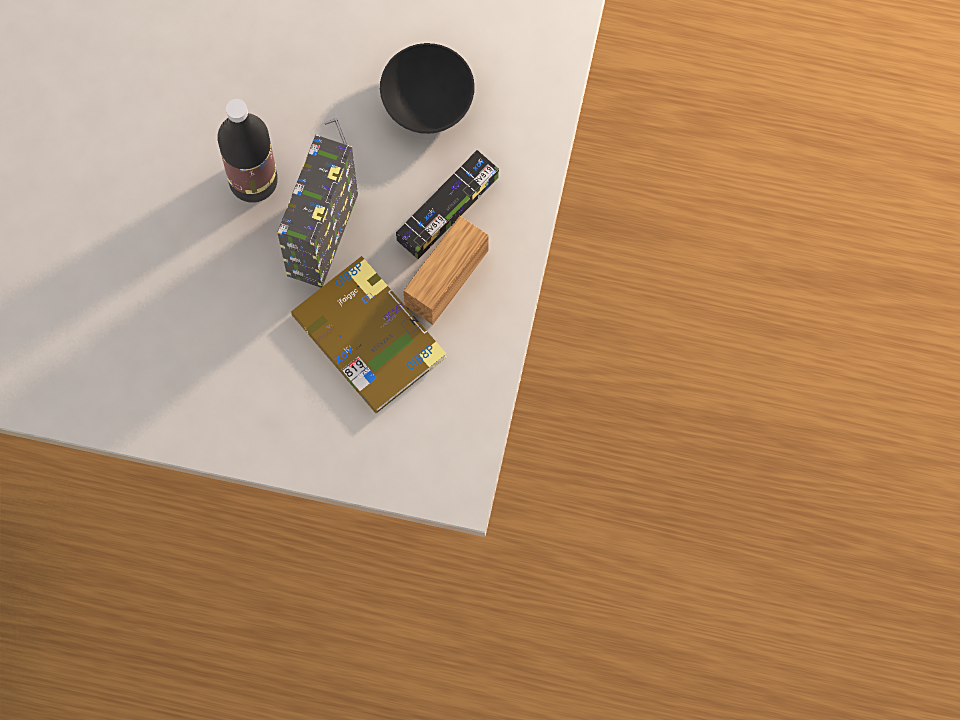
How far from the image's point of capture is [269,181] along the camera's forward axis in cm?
408.3

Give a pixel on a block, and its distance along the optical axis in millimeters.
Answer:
(446, 270), 4021 millimeters

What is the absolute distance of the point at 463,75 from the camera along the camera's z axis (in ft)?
13.640

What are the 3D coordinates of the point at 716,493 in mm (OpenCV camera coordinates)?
(430, 243, 4884)

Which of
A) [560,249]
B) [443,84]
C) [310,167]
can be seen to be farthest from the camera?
[560,249]

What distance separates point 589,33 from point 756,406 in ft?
3.259

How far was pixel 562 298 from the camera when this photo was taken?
4985 millimetres

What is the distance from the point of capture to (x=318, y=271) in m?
4.016

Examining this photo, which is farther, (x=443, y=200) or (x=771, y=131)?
(x=771, y=131)

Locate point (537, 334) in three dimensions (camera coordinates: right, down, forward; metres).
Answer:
(0.106, -0.047, 4.966)

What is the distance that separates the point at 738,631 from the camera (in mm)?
4815

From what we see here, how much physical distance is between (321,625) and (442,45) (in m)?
1.196

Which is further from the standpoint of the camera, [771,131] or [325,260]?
[771,131]

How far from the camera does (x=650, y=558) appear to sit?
4851 mm

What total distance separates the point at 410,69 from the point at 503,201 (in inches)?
10.09

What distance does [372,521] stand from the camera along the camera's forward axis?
4869 millimetres

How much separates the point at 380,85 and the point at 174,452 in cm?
64.6

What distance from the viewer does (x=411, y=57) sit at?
4.164m
